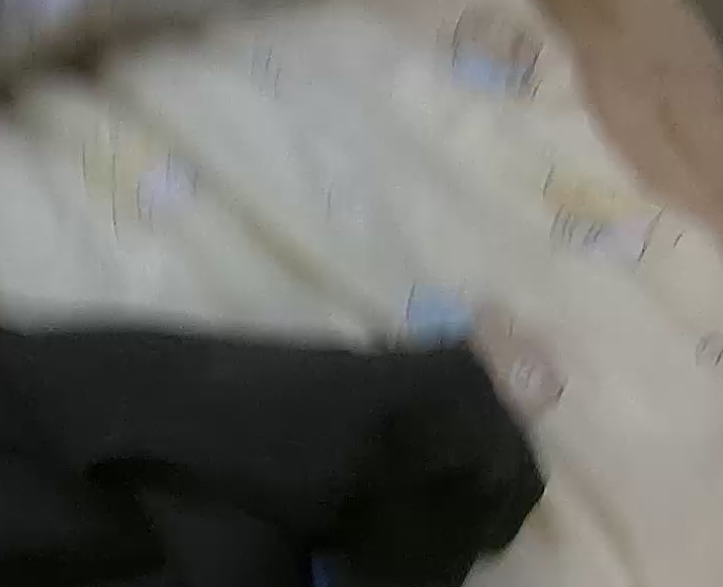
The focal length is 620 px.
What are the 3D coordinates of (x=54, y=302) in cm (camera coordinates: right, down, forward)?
(-8.4, 0.1, 15.7)

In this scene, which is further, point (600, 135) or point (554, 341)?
point (600, 135)

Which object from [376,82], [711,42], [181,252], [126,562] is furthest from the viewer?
[711,42]

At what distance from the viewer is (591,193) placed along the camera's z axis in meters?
0.22

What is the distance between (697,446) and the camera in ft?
0.51

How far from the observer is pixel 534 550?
138 millimetres

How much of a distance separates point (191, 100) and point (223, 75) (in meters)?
0.02

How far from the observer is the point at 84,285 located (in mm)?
161

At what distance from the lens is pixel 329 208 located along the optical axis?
19.0 centimetres

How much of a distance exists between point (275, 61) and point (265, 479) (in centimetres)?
18.1

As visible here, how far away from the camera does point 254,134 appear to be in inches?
8.09

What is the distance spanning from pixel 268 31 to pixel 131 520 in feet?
0.69

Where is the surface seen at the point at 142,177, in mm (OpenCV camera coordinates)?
(-68, -38, 188)

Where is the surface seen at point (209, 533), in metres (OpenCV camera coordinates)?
(-0.025, 0.041, 0.097)

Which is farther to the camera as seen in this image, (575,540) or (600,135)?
(600,135)

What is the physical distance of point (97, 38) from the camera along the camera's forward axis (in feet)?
0.73

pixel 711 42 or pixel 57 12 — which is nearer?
pixel 57 12

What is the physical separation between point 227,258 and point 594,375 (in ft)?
0.36

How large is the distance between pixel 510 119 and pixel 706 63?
22.0cm

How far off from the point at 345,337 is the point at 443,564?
66 millimetres

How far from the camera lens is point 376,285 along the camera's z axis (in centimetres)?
17.6

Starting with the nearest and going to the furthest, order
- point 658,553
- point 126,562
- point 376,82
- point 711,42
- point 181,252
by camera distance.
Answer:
point 126,562 → point 658,553 → point 181,252 → point 376,82 → point 711,42

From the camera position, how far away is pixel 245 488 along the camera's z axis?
0.336ft
